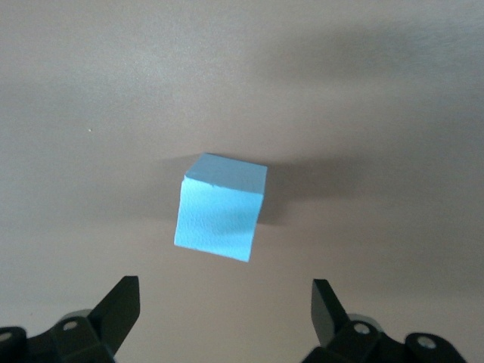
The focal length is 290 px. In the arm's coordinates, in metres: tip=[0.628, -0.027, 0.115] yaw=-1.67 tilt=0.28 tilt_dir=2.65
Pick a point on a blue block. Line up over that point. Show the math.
Blue block: pixel (221, 215)
Where the gripper would land: (239, 241)
Gap right in the image ~ -0.012 m
Gap up in the image ~ 0.021 m
Image right, in the arm's axes = (cos(yaw), sin(yaw)) = (cos(-1.67), sin(-1.67)) = (-0.099, -0.995)
Image up, in the arm's axes = (-sin(yaw), cos(yaw)) = (0.995, -0.099)
Move = gap right * image right + gap up * image up = -0.012 * (-0.099, -0.995) + 0.021 * (0.995, -0.099) = (0.022, 0.010) m
Target = tip + move = (0.628, -0.027) + (0.022, 0.010) = (0.650, -0.017) m
Length of the move = sqrt(0.022**2 + 0.010**2) = 0.024 m
Lined up already (within 0.02 m)? 0.024 >= 0.02, so no
